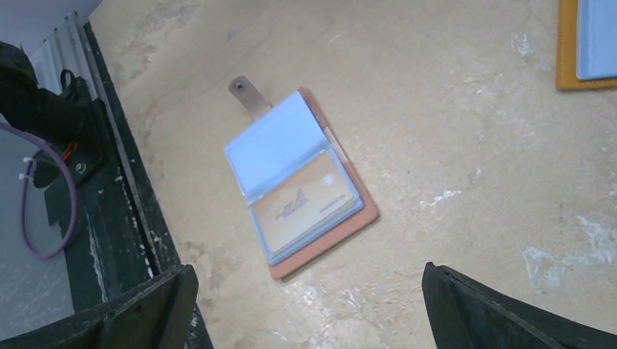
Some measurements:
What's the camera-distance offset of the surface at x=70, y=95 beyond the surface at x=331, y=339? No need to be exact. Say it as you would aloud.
thirty centimetres
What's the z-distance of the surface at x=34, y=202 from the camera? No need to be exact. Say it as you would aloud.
fifty-eight centimetres
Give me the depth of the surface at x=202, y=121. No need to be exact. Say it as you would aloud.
forty-eight centimetres
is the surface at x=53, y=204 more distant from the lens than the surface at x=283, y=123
yes
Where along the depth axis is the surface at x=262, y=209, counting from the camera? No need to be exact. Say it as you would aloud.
thirty-seven centimetres
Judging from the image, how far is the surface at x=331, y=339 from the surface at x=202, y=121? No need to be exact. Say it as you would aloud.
twenty-eight centimetres
